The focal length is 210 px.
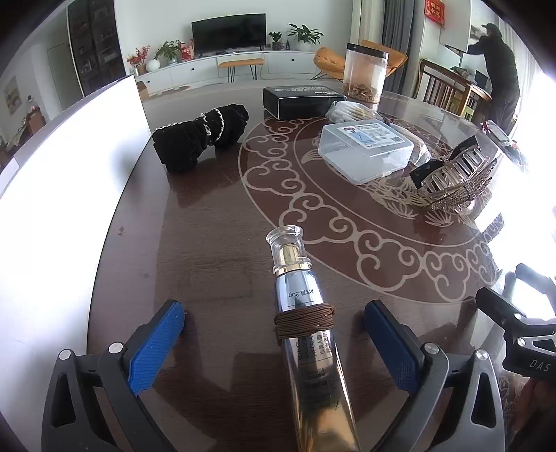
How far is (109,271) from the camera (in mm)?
128

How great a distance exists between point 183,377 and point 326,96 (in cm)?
32.5

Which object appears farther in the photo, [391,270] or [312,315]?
[391,270]

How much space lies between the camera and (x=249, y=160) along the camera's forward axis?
7.66 inches

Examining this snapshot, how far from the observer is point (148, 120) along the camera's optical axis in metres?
0.291

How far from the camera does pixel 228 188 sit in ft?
0.565

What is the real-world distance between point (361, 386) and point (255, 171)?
0.181 metres

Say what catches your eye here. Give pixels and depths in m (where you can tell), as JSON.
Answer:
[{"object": "white board", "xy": [59, 195]}, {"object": "black scrunchie", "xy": [202, 136], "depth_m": 0.167}, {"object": "silver-gold cosmetic tube", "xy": [318, 371], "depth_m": 0.079}, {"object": "black box", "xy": [302, 99], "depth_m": 0.228}, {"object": "tall clear jar", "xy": [365, 77]}, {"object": "cotton swab bag", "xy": [351, 111], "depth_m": 0.212}]

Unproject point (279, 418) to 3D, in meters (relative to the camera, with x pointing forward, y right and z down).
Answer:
(0.082, 0.003, 0.089)

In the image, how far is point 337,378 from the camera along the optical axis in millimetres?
78

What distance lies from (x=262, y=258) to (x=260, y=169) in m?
0.091

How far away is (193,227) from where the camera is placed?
5.89 inches

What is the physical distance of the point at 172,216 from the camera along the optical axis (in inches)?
6.14

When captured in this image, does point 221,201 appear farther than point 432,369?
Yes

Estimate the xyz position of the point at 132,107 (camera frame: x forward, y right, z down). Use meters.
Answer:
(0.180, -0.169, -0.162)

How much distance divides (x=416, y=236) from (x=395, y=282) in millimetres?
50

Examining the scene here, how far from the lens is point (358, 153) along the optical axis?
0.152m

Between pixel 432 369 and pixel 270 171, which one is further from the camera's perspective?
pixel 270 171
